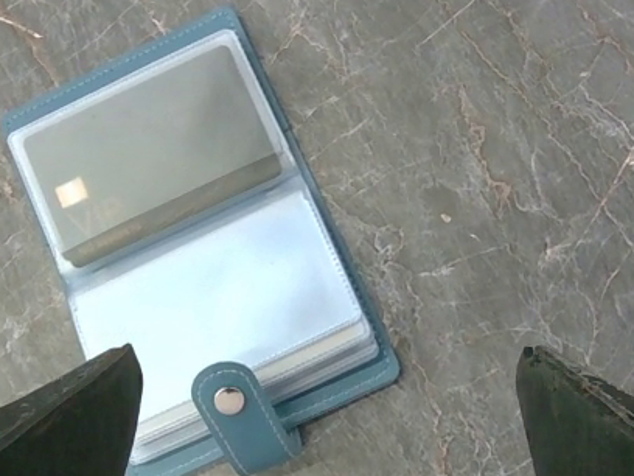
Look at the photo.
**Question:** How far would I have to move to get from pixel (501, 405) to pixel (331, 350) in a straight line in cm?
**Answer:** 6.1 centimeters

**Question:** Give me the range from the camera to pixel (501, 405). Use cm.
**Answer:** 22.5 centimeters

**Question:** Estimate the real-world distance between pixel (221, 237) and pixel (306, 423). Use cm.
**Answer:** 7.2 centimeters

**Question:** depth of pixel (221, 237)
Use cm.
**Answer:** 23.9 centimeters

